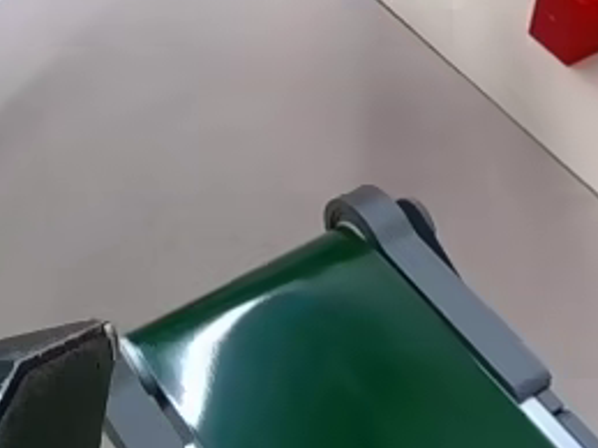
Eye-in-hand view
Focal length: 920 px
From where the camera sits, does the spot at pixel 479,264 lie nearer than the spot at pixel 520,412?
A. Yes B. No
B

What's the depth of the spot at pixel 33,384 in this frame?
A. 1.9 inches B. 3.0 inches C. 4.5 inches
B

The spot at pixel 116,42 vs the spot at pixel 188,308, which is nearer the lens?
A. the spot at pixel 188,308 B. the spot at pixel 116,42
A

